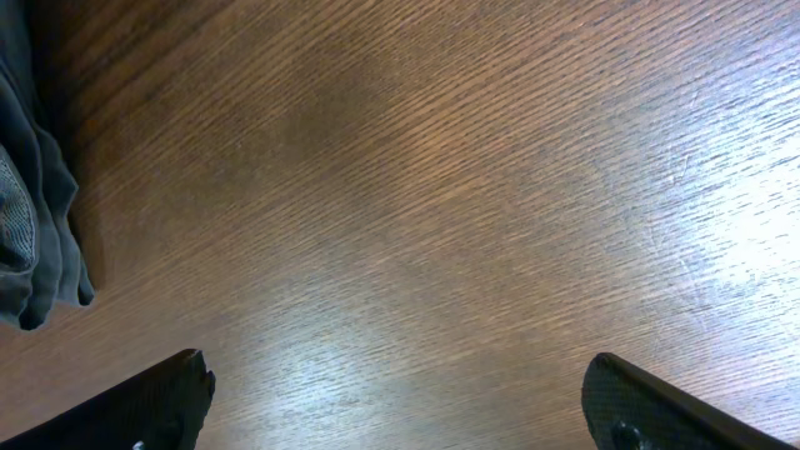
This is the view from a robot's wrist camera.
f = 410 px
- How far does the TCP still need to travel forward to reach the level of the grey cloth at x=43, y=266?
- ~11.5 cm.
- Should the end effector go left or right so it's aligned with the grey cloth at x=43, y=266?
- Left.
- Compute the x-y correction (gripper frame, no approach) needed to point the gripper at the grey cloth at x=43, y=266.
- Left by 19.3 cm / down by 4.1 cm.
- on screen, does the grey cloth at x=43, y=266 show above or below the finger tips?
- Above.
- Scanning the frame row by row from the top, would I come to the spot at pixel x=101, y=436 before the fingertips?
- No.
